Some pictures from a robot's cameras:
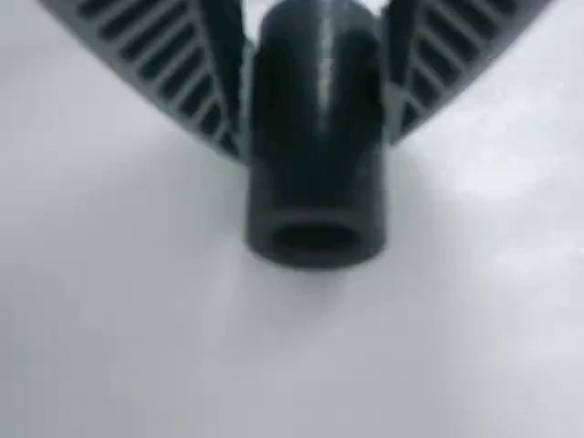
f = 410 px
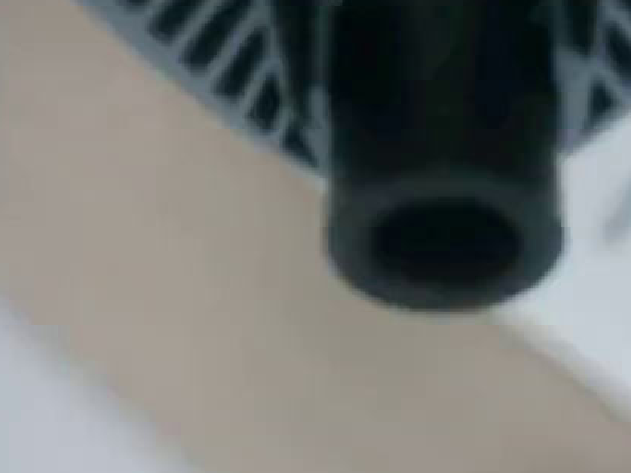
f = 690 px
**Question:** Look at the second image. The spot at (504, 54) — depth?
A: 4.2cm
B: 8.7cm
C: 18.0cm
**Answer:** B

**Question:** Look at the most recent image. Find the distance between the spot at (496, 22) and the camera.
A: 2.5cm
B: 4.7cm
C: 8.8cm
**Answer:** C

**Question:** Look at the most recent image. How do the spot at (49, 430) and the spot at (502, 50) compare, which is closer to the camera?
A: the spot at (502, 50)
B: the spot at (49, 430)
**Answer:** A

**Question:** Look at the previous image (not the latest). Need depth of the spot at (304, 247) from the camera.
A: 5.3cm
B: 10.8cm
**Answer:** B

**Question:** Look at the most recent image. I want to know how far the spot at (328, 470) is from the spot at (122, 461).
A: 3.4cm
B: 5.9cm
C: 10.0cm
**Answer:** C

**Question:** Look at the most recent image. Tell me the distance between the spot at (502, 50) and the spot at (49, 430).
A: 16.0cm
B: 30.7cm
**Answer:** B

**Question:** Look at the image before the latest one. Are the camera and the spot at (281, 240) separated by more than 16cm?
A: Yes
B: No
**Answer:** B

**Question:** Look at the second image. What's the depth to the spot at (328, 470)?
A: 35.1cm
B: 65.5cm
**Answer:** A

